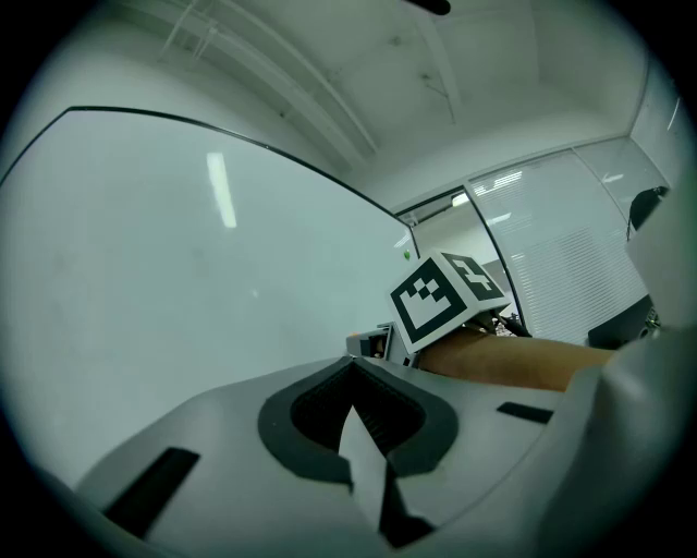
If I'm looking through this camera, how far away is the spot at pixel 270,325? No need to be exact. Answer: 19 cm
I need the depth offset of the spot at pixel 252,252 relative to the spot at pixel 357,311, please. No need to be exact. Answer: -9 cm
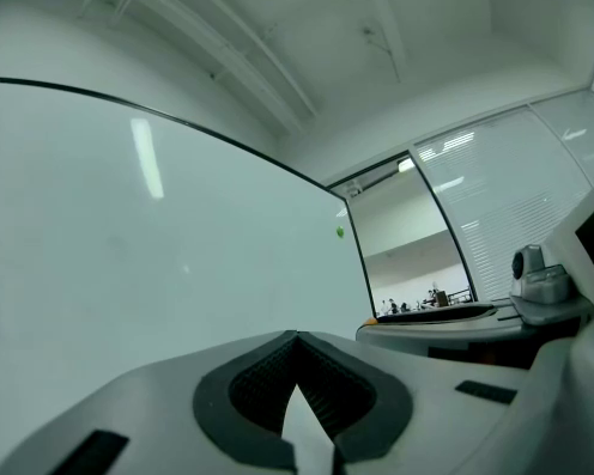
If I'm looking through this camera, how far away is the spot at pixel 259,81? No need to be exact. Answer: 148 cm
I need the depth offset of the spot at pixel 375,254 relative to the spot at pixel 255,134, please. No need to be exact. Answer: 120 cm
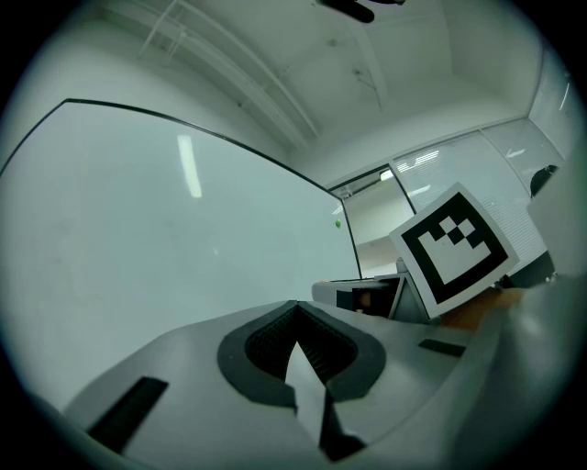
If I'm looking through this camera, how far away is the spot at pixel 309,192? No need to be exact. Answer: 50 cm
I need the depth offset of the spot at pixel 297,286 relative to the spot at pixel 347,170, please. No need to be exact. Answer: -118 cm
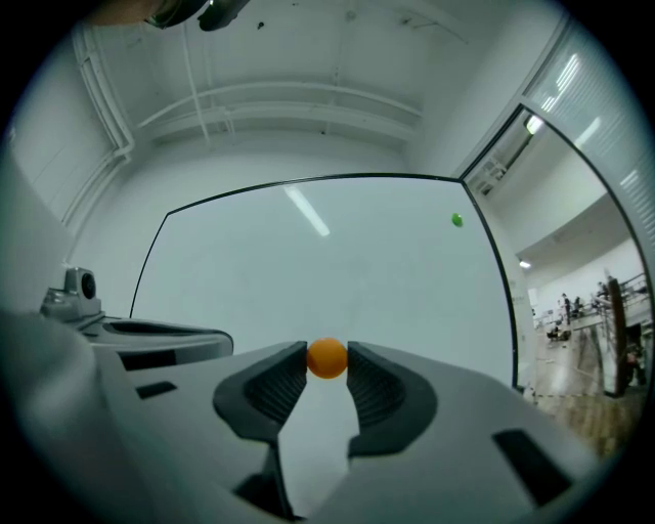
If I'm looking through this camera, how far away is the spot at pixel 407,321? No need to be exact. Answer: 24 cm
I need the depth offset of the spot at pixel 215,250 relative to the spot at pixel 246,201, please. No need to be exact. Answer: -6 cm
